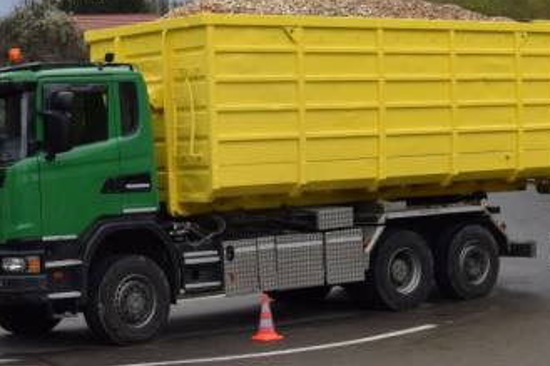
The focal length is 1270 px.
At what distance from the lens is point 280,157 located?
1368 centimetres

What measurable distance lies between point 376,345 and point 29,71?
4.46m

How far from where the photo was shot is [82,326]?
15181mm

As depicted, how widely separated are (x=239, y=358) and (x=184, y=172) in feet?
7.07

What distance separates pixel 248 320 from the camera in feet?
50.2

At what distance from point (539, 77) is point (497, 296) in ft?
9.30

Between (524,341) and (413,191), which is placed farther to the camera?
(413,191)

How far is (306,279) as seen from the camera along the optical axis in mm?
14392

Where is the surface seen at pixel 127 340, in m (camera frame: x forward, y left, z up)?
(13.08, 1.51, -1.61)

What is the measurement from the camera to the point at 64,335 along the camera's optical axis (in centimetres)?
1446

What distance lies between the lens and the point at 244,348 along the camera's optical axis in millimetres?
13014

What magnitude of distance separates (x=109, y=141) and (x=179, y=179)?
910 mm

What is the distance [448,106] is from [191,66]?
3.63 meters

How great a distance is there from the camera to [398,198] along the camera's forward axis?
15.5 m

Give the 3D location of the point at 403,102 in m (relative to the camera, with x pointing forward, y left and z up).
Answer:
(14.83, -1.49, 0.93)

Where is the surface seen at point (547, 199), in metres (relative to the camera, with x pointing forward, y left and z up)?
(27.81, -5.83, -0.35)

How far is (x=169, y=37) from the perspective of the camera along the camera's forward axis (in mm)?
13504

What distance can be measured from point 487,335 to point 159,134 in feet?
13.1

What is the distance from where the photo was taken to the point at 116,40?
14465 mm

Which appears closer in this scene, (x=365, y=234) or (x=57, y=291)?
(x=57, y=291)

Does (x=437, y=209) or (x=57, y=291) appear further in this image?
(x=437, y=209)
